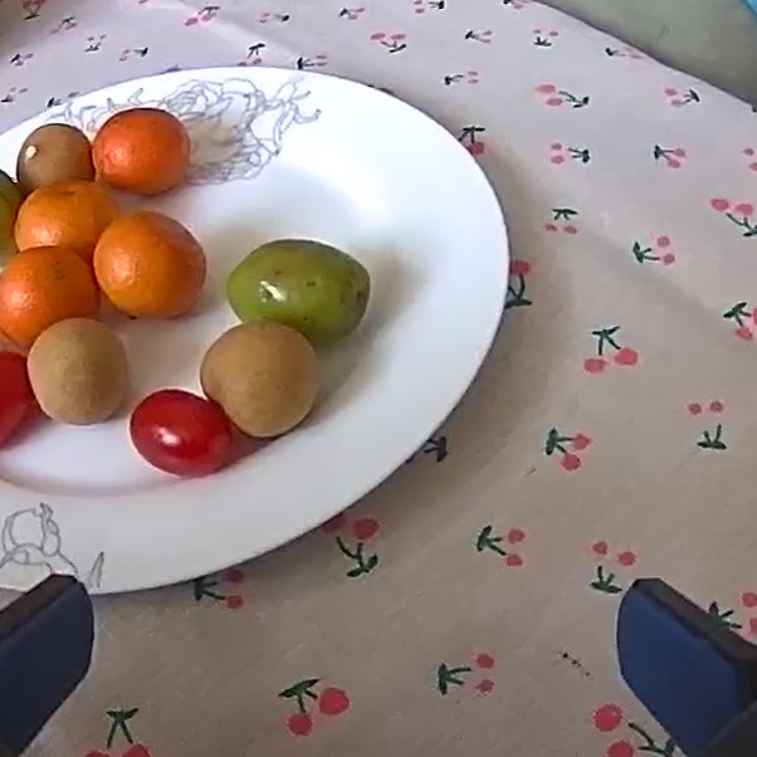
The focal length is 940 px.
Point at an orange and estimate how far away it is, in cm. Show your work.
Location: (147, 254)
Opposite edges: (94, 264), (205, 264)
Size in the image = 205 − 94 = 111 px
Physical size ≈ 3.0 cm
Distance from the camera = focal length × physical size ÷ size in the image = 940 × 3.0 ÷ 111 = 25.4 cm
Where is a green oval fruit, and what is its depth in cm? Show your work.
Location: (307, 288)
Opposite edges: (235, 266), (365, 308)
Size in the image = √((365 − 235)² + (308 − 266)²) = 137 px
Physical size ≈ 3.5 cm
Distance from the camera = focal length × physical size ÷ size in the image = 940 × 3.5 ÷ 137 = 24.0 cm
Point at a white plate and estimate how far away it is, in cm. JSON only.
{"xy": [293, 157], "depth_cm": 29.7}
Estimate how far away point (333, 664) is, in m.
0.193
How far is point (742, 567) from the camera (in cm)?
19.5
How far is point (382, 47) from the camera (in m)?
0.346
